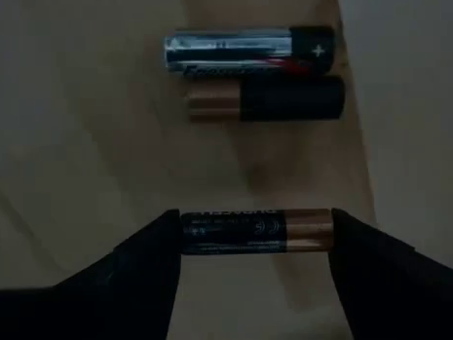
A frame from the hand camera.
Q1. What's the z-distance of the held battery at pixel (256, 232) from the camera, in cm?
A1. It's 9.0cm away.

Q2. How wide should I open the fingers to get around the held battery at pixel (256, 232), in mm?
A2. Somewhere near 12mm.

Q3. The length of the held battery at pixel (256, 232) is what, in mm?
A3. It measures roughly 44mm.

